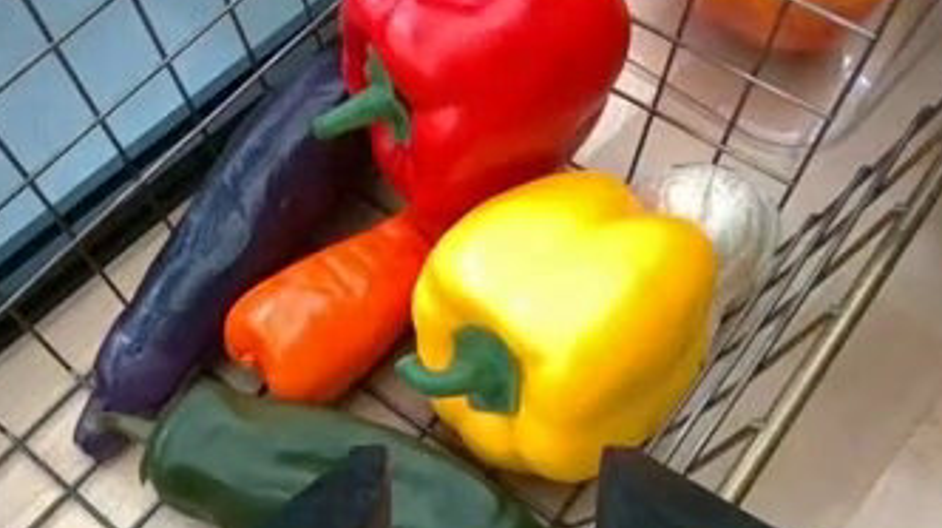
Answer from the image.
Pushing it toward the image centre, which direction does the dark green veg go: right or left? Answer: right
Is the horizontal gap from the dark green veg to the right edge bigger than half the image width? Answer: yes
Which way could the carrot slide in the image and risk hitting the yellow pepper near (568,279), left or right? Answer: right
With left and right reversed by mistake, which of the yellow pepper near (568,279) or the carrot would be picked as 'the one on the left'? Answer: the yellow pepper
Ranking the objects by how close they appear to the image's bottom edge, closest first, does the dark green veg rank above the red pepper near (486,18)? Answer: yes
